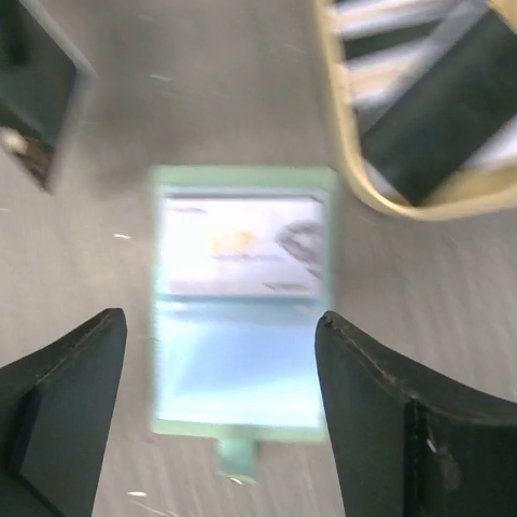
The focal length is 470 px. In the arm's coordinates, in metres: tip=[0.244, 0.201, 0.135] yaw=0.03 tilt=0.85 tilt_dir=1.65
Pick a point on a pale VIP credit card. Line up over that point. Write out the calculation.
Pale VIP credit card: at (242, 248)
Spot straight below the gripper: (230, 290)
Offset right in the image ≈ 0.008 m
Offset up in the image ≈ 0.024 m
Image right, in the arm's axes = (cos(yaw), sin(yaw)) = (cos(0.03), sin(0.03)) = (1.000, 0.030)
Image up, in the arm's axes = (-sin(yaw), cos(yaw)) = (-0.030, 1.000)
Move = offset right * image right + offset up * image up = 0.008 * (1.000, 0.030) + 0.024 * (-0.030, 1.000) = (0.007, 0.024) m
Target = tip + move = (0.244, 0.201) + (0.007, 0.024) = (0.251, 0.225) m
Length of the move = sqrt(0.007^2 + 0.024^2) = 0.025 m
Lined up already (within 0.02 m)? 0.025 >= 0.02, so no
